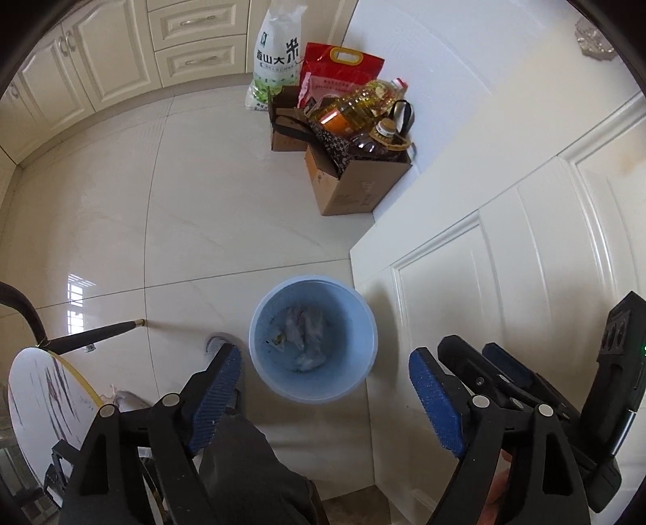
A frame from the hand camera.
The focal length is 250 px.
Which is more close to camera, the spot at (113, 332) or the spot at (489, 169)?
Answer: the spot at (489, 169)
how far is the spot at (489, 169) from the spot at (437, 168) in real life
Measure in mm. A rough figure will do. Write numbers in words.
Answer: one hundred fourteen millimetres
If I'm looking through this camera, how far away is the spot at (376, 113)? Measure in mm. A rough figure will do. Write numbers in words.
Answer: five hundred fifty-one millimetres
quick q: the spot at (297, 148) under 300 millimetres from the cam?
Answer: no
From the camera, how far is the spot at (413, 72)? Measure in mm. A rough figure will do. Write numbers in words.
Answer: four hundred fifty-two millimetres
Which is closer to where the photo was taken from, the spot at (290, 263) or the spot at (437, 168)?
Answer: the spot at (437, 168)
